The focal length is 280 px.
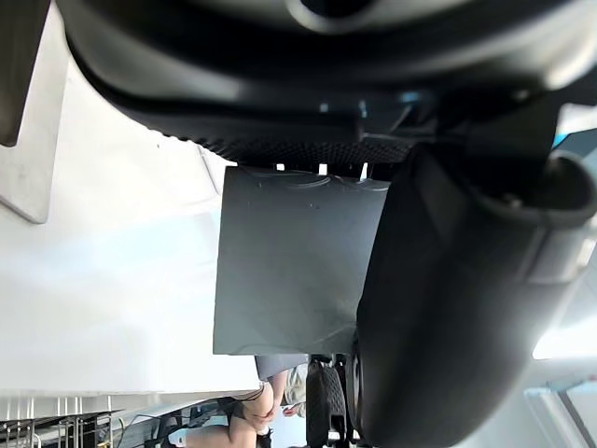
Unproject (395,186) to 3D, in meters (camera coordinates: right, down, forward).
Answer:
(0.017, -0.010, 0.055)

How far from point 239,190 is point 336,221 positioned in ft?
0.114

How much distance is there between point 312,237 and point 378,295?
40mm

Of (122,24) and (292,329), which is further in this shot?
(292,329)

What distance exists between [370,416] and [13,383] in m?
0.154

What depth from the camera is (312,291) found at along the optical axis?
96 millimetres

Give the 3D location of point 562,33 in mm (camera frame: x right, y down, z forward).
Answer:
(32, -26, 34)

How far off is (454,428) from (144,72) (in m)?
0.092

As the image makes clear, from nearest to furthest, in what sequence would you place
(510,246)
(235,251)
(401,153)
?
(510,246)
(401,153)
(235,251)

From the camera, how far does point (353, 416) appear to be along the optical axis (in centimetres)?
8.3

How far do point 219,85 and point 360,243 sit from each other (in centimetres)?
6.6

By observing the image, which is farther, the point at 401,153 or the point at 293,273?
the point at 293,273

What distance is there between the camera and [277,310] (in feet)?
0.314

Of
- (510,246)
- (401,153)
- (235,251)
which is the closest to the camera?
(510,246)

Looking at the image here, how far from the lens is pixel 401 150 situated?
61 millimetres

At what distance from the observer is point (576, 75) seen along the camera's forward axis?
0.038 m

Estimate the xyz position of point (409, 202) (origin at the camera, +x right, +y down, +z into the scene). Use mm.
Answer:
(18, -7, 50)

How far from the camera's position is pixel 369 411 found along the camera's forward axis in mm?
70

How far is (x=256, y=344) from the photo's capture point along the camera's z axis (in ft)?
0.314

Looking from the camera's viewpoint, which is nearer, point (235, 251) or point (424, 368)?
point (424, 368)

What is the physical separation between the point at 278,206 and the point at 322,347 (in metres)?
0.051

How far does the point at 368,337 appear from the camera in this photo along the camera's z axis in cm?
6.7

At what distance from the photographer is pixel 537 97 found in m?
0.040
